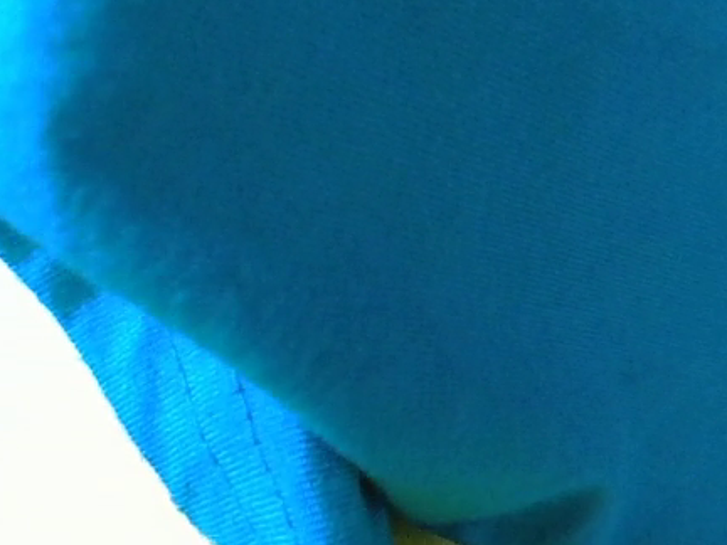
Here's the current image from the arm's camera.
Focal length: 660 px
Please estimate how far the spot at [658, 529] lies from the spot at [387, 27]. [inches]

It's about 3 in.

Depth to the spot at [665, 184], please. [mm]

Approximately 85 mm.

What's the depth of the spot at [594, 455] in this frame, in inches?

Maybe 3 in.

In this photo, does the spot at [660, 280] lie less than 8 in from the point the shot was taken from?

Yes.

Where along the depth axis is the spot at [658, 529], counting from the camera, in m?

0.10 m.

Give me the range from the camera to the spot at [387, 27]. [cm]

Around 7 cm.

